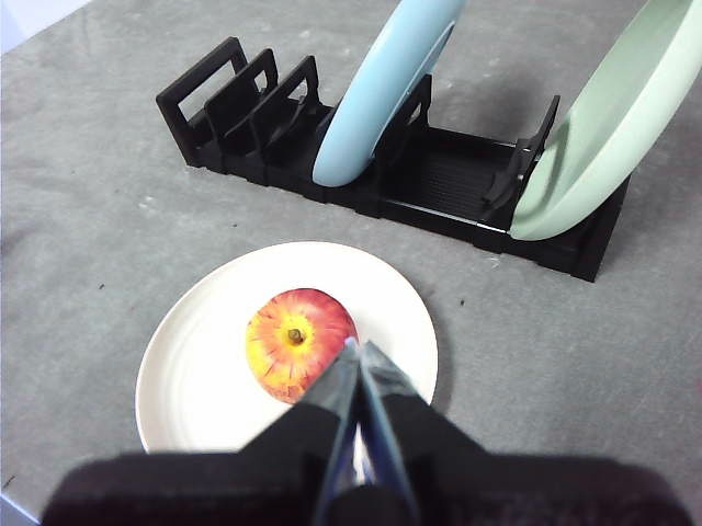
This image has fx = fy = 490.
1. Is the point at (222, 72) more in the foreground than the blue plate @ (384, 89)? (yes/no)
No.
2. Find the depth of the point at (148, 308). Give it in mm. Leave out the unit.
400
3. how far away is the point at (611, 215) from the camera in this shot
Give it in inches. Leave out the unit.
12.5
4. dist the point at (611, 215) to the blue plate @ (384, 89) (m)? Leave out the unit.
0.165
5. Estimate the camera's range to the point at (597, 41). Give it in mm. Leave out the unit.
562
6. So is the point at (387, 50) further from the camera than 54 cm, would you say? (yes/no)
No.
